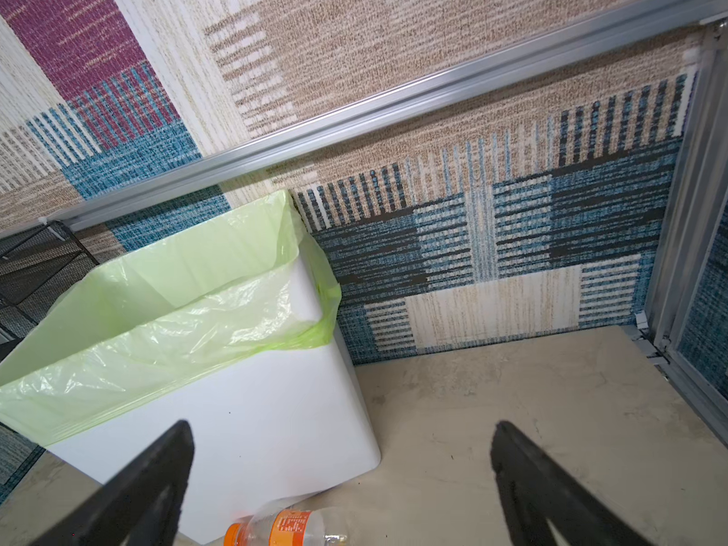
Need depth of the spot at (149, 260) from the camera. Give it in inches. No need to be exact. About 16 inches.
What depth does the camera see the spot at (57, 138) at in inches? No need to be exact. About 15 inches.
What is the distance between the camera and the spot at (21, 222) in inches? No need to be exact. About 18 inches.
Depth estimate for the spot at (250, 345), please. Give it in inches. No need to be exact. About 10 inches.
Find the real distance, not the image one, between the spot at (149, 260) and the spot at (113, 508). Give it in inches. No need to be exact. About 17 inches.
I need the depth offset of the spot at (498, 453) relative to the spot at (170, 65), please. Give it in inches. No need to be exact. About -9 inches.
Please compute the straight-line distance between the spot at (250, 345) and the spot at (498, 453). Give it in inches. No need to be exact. About 8 inches.
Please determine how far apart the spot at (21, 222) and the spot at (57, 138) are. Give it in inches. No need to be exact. About 7 inches.
